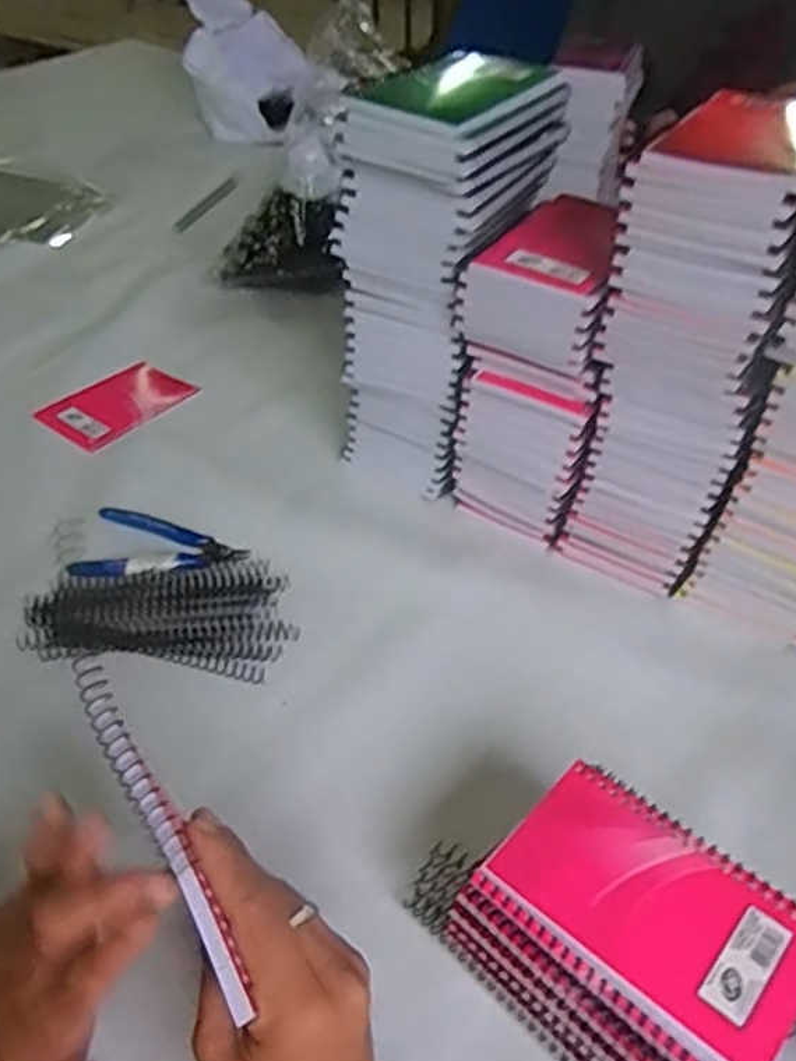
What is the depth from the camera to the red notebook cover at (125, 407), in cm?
74.3
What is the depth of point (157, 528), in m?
0.608
